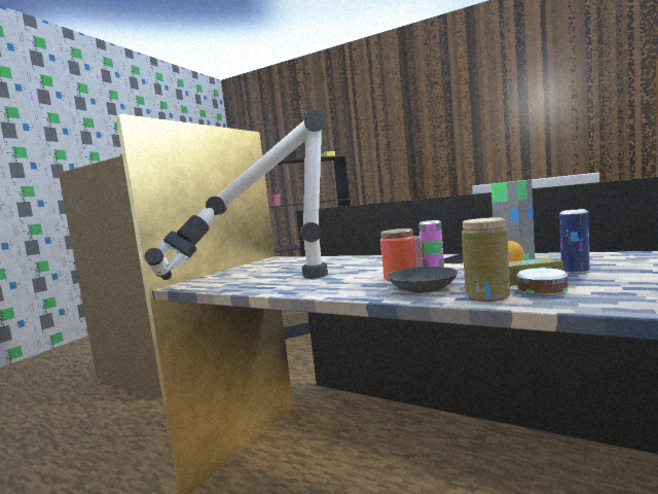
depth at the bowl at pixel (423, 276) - 35.6 in.
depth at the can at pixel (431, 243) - 37.3 in.
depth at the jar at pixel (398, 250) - 36.4 in.
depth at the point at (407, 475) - 49.2 in.
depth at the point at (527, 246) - 39.3 in.
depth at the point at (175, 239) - 43.2 in.
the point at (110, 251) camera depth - 78.8 in.
